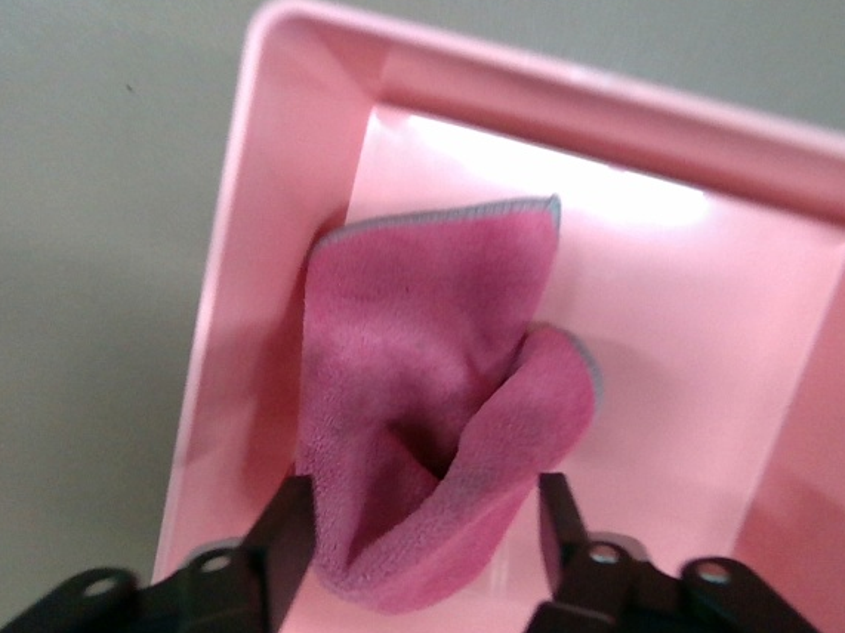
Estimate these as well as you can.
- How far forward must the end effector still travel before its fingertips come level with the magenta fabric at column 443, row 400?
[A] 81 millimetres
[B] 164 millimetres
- [A] 81 millimetres
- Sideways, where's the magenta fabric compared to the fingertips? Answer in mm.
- right by 2 millimetres
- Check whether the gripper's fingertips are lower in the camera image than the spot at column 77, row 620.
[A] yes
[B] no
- [B] no
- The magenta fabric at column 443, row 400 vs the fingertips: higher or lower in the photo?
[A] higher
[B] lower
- [A] higher
